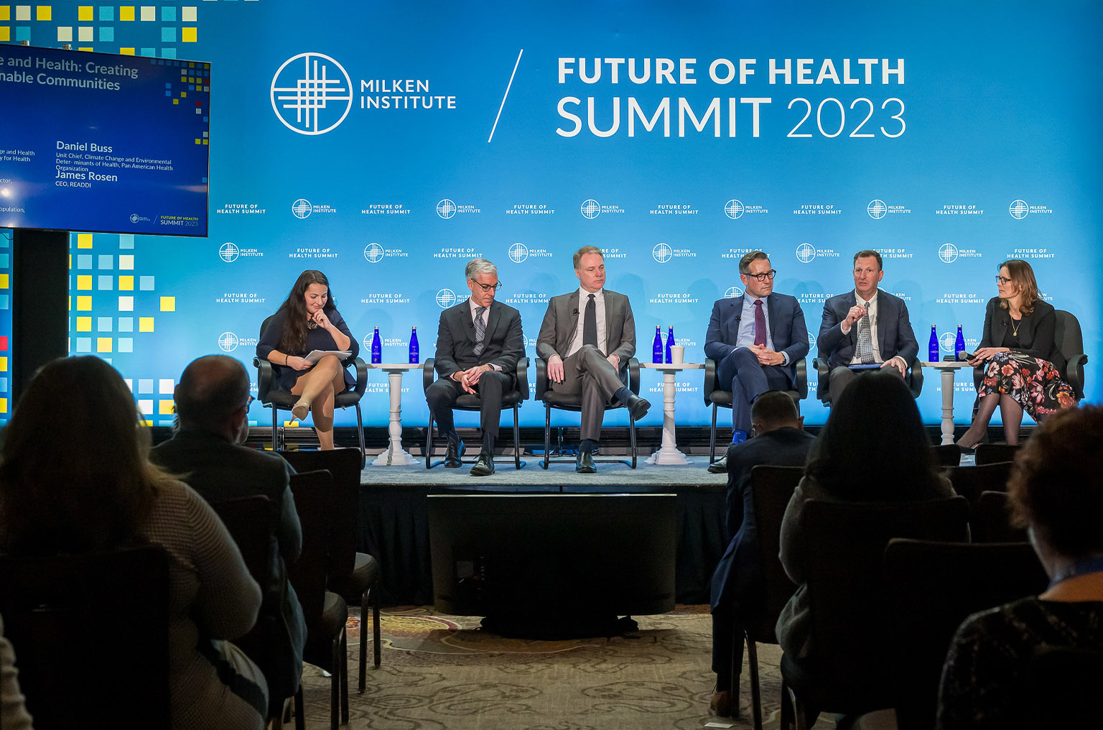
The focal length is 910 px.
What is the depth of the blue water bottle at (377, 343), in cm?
619.1
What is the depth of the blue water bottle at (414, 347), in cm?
616.8
